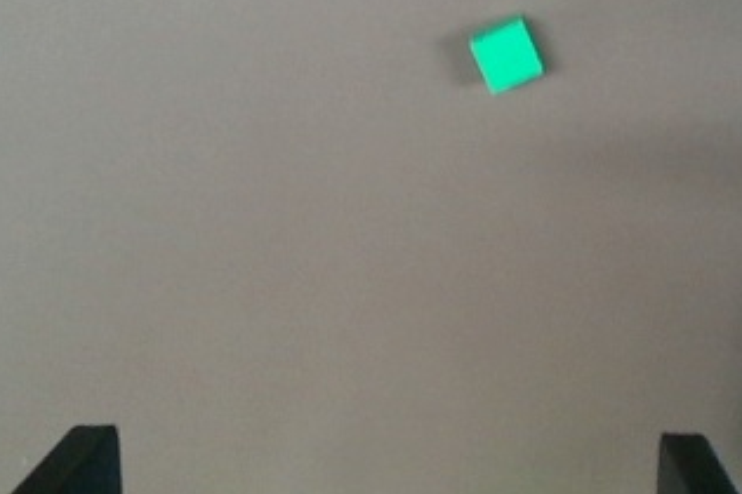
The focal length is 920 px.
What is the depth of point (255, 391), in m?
0.667
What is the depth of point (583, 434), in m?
0.665
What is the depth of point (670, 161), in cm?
60.0
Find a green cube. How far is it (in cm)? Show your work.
Position in the image: (505, 52)
Edge pixels: (495, 27), (518, 83)
Apparent span = √((518 - 495)² + (83 - 27)²) = 61 px
Physical span ≈ 3.7 cm
Distance from the camera = focal length · physical span / apparent span = 920 · 3.7 / 61 = 55.8 cm
